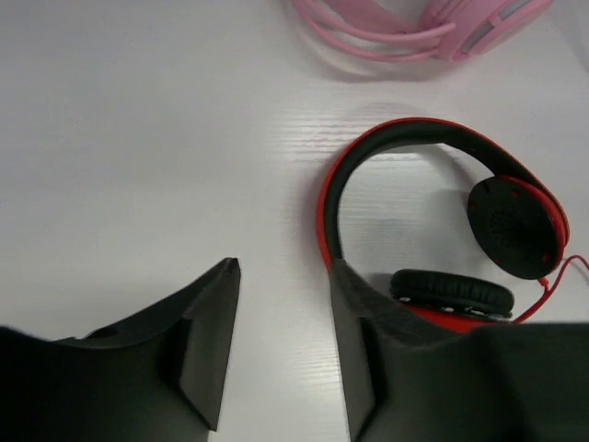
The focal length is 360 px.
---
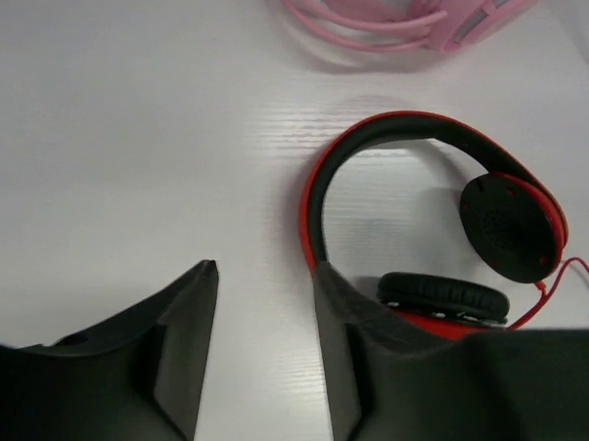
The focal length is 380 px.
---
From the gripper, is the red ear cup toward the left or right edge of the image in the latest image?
right
